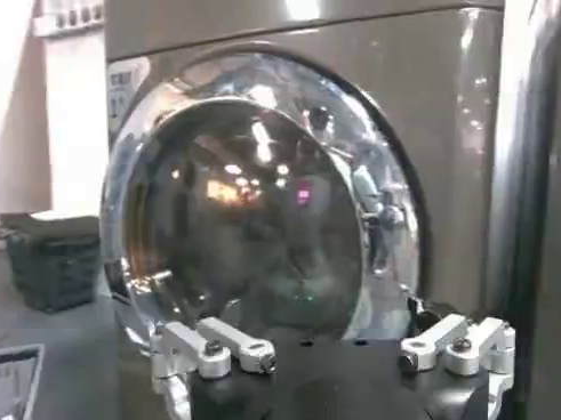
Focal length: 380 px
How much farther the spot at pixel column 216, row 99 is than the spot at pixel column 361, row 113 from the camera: 0.081 m.
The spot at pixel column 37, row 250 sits 1.682 m from the camera.
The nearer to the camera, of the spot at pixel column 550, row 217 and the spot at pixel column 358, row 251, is the spot at pixel column 550, row 217.
